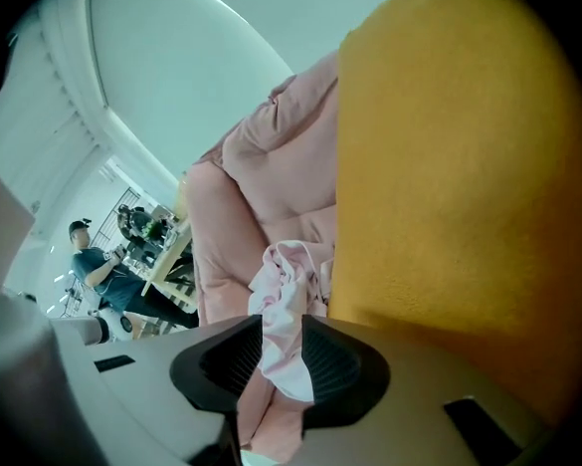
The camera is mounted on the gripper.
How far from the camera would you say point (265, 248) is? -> 35.6cm
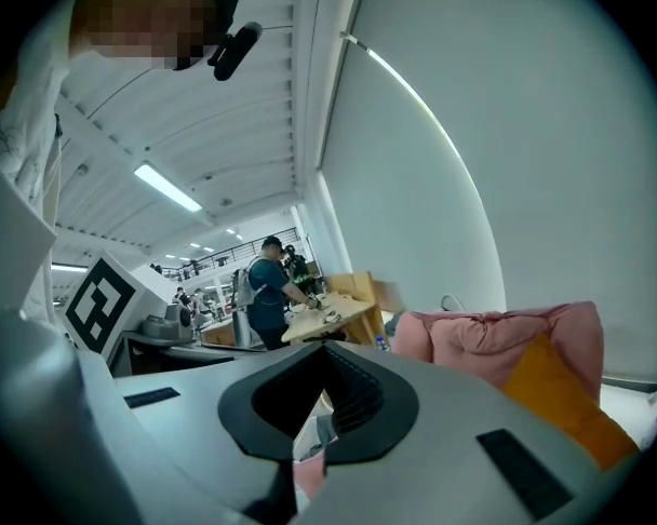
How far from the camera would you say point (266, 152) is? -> 180.7cm
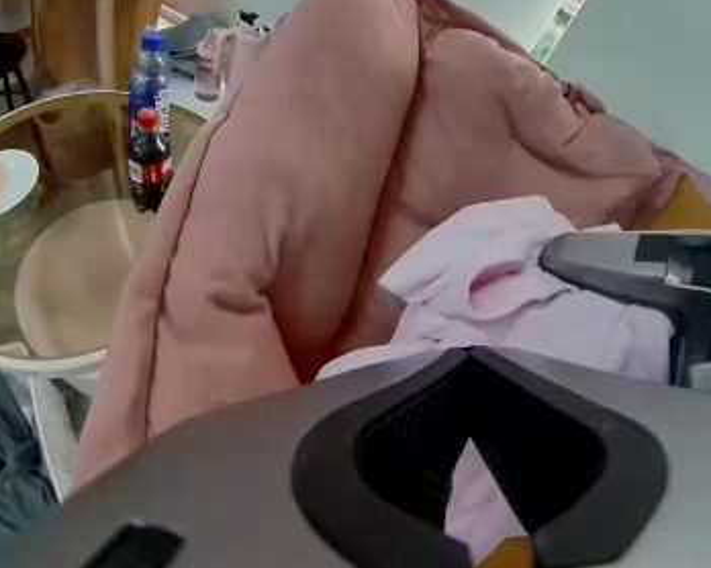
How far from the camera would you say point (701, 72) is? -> 23.1cm
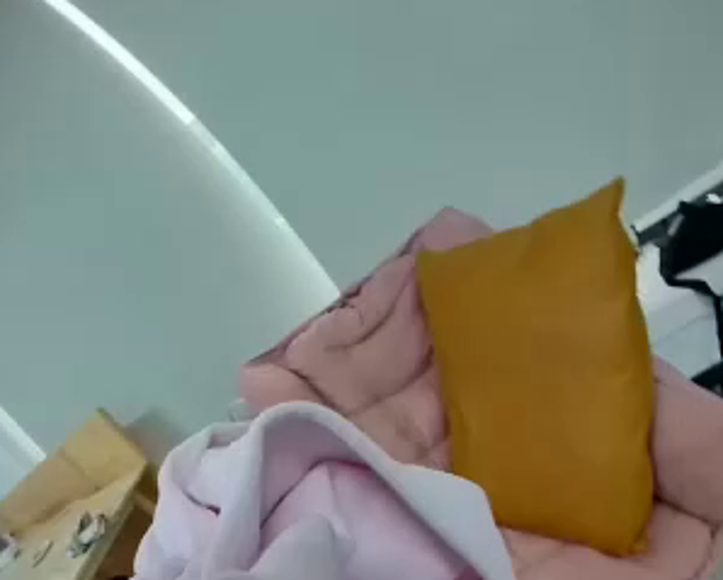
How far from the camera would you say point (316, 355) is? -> 81.2cm
